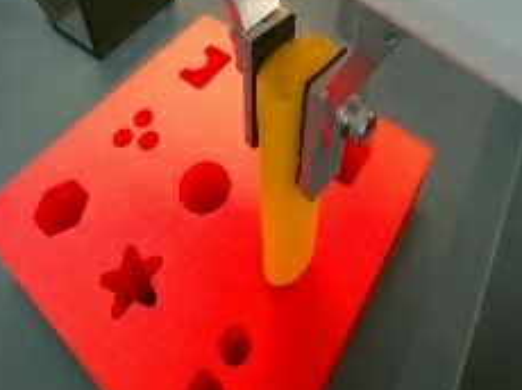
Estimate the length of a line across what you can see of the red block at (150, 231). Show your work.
Physical size ≈ 23.2 cm
Opposite edges: (35, 164), (344, 344)
Size in the image = √((344 − 35)² + (344 − 164)²) = 358 px
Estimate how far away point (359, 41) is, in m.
0.10
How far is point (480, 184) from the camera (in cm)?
30.9
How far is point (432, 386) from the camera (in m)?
0.23
